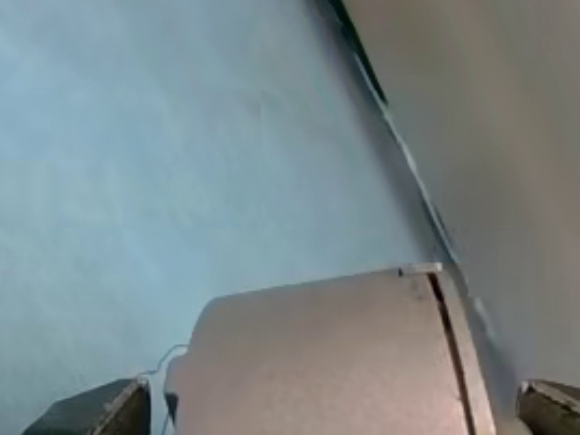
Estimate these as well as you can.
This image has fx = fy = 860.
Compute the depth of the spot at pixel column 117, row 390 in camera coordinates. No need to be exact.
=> Roughly 99 mm.
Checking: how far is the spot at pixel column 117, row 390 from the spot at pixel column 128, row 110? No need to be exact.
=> Straight line: 146 mm.
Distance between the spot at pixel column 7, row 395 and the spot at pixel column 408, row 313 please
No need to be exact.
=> It's about 70 mm.
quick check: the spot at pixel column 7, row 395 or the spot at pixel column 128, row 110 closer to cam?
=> The spot at pixel column 7, row 395 is closer to the camera.
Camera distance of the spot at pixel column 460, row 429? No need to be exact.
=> Approximately 74 mm.
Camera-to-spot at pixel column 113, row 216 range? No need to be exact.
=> About 188 mm.
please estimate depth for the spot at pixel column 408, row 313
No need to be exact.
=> About 90 mm from the camera.
